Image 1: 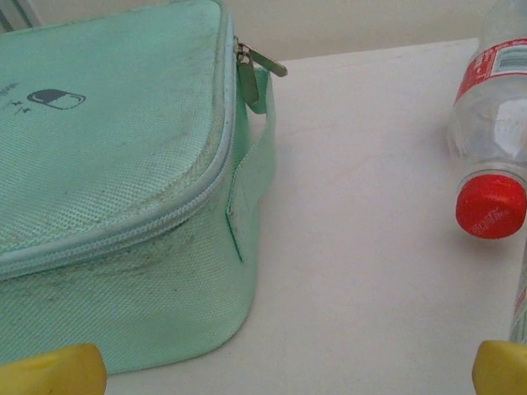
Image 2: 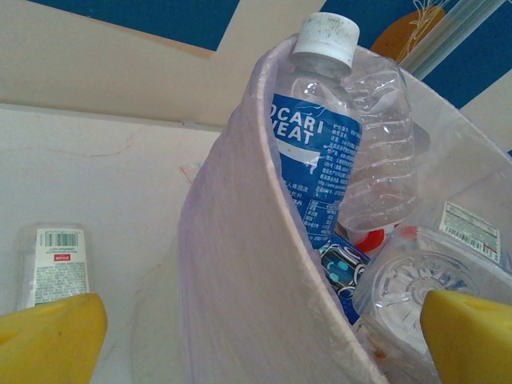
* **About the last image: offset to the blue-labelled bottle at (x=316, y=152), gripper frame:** 2.6 cm right, 2.5 cm up, 7.0 cm forward
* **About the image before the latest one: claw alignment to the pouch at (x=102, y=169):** 7.1 cm left, 3.0 cm up
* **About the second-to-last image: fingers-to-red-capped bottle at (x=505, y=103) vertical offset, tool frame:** 4.6 cm up
